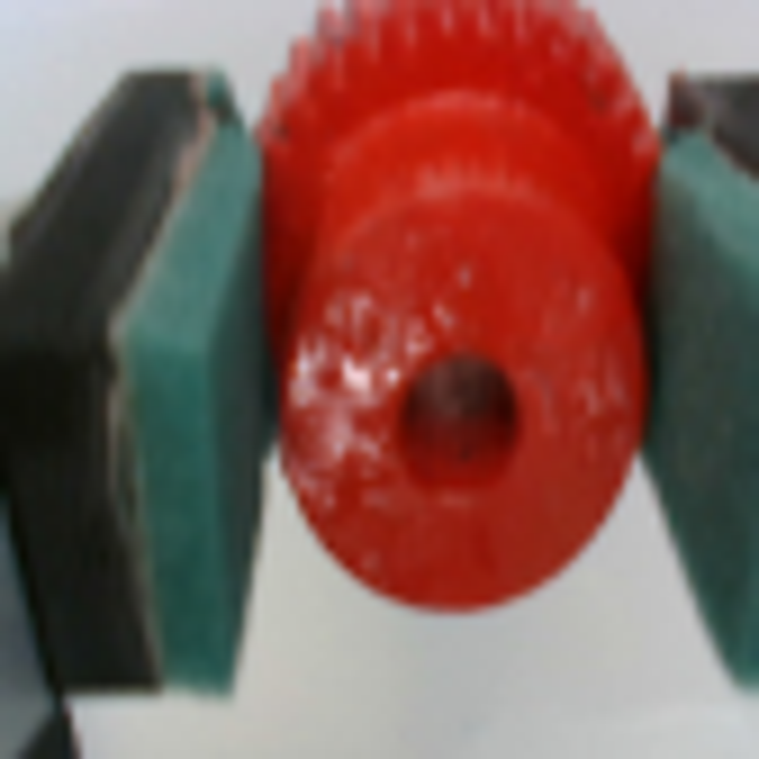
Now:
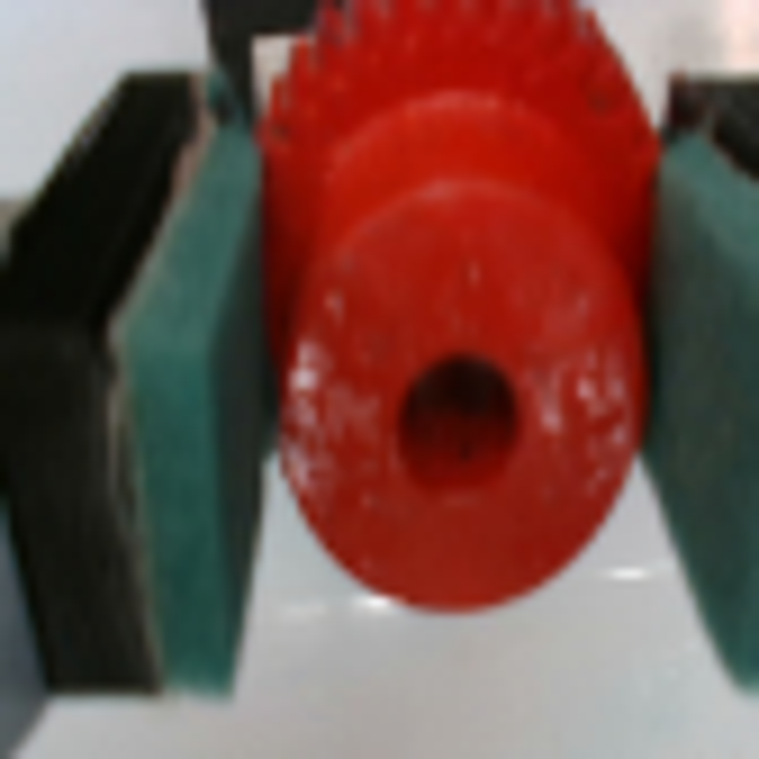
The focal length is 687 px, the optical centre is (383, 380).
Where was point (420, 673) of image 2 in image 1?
out of view
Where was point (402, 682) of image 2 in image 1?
out of view
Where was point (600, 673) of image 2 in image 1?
out of view
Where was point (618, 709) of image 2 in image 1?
out of view
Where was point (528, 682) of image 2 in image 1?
out of view
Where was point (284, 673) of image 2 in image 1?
out of view
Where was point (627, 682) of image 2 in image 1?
out of view
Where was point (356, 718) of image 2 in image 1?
out of view
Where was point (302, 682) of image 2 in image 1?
out of view
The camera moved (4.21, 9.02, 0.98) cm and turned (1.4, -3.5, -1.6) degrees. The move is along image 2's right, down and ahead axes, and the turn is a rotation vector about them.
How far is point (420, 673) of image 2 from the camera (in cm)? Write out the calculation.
Match in image 1: out of view, so can't triangulate
Depth by eye ≈ 32.3 cm
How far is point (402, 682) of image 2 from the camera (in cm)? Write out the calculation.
Match in image 1: out of view, so can't triangulate
Depth by eye ≈ 32.4 cm
